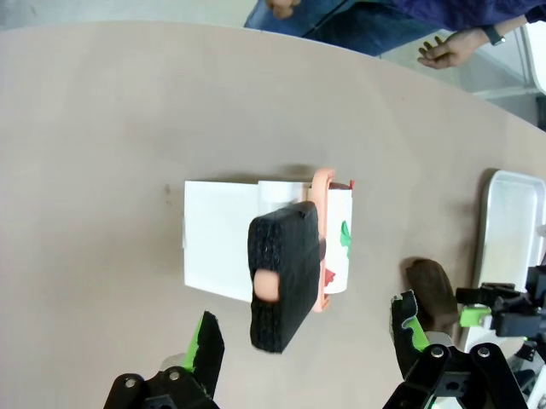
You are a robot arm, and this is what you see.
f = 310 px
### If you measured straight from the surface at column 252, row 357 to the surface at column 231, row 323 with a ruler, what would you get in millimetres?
Approximately 57 millimetres

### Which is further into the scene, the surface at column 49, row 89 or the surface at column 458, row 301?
The surface at column 458, row 301

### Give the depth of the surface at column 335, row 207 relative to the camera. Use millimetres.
Approximately 269 millimetres

